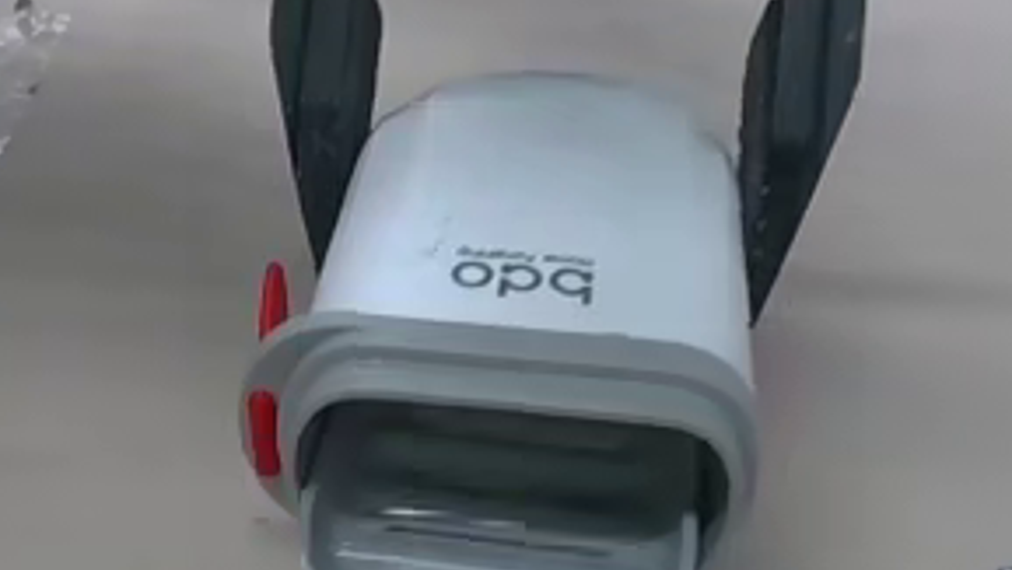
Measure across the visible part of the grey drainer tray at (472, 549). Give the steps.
Physical span ≈ 5.4 cm
Opposite edges: (306, 536), (693, 568)
Apparent span = √((693 − 306)² + (568 − 536)²) = 388 px
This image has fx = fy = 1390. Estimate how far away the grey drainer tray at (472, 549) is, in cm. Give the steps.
Depth = focal length × physical span / apparent span = 1390 × 5.4 / 388 = 19.3 cm
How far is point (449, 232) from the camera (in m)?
0.20
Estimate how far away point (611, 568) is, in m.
0.19
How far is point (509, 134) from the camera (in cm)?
22.1
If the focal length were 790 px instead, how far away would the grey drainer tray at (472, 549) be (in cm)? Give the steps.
Depth = focal length × physical span / apparent span = 790 × 5.4 / 388 = 11.0 cm
